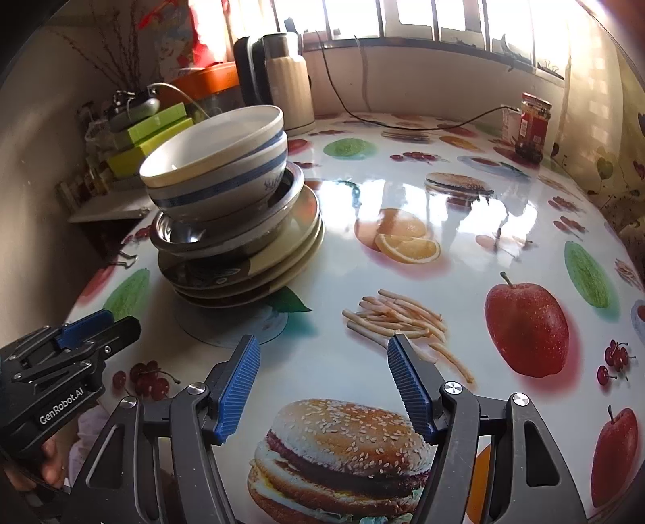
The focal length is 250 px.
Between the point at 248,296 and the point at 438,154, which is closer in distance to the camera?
the point at 248,296

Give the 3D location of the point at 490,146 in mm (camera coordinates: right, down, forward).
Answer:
(333, -253, 358)

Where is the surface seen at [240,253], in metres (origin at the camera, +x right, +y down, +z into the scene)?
(-0.056, -0.014, 0.163)

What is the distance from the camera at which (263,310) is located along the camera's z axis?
17.2 cm

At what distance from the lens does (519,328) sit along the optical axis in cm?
12.9

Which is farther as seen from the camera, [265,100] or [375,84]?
[375,84]

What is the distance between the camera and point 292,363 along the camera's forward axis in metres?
0.143

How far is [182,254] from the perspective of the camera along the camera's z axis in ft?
0.445

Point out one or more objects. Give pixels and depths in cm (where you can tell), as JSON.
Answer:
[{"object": "steel bowl", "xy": [194, 234], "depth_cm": 15.9}, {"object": "cream kettle", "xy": [282, 81], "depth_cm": 36.3}, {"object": "red jar", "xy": [534, 125]}]

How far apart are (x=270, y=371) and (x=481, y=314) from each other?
0.477 ft

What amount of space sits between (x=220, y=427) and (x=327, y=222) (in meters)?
0.198

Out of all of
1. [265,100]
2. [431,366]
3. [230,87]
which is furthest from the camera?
[230,87]

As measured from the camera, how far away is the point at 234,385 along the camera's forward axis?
82mm

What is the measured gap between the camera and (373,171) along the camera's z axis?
0.966ft

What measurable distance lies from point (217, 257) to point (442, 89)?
0.659m

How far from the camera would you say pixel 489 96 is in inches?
15.71

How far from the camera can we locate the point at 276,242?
174 mm

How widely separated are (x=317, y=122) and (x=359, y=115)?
113 mm
